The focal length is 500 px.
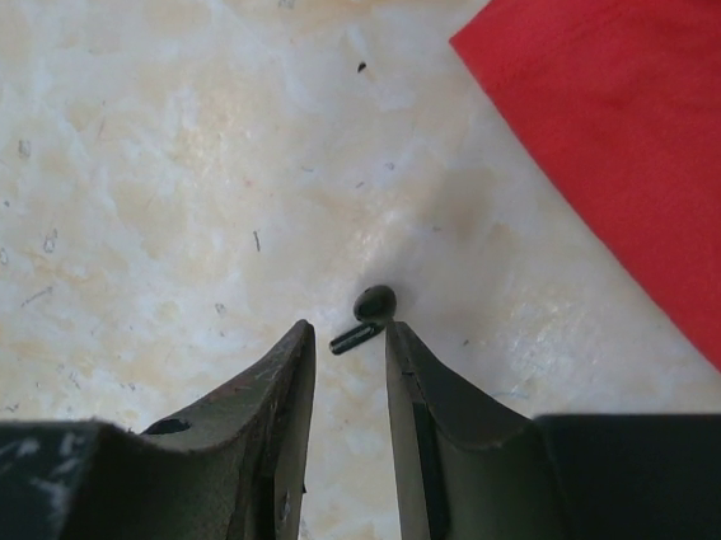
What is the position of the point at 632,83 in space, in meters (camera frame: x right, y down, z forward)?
(0.078, -0.054, 0.141)

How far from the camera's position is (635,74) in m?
0.140

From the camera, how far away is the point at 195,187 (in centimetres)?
18.5

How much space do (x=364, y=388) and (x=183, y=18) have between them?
0.148 metres

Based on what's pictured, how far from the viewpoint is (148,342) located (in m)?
0.201

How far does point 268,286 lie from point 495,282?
0.081 m

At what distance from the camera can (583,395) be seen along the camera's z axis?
0.168 meters

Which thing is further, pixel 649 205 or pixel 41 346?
pixel 41 346

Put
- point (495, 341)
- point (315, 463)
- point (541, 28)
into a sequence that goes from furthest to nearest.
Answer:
1. point (315, 463)
2. point (495, 341)
3. point (541, 28)

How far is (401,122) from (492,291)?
6.5 cm

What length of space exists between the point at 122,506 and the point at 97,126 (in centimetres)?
19.0

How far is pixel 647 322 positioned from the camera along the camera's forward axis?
0.159 m

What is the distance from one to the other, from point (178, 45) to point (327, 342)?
0.120 metres

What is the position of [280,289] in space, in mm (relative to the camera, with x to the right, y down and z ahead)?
(-30, 7, 185)

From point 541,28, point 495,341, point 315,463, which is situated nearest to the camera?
point 541,28

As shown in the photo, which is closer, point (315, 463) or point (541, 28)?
point (541, 28)

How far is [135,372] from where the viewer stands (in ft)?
0.672

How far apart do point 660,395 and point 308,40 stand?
0.548 ft

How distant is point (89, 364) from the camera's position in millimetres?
209

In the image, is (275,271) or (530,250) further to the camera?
(275,271)

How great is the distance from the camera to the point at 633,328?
0.160 metres

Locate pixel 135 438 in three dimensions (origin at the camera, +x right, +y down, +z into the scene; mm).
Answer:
(-16, 12, 37)

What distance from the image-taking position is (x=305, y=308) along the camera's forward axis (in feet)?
0.603
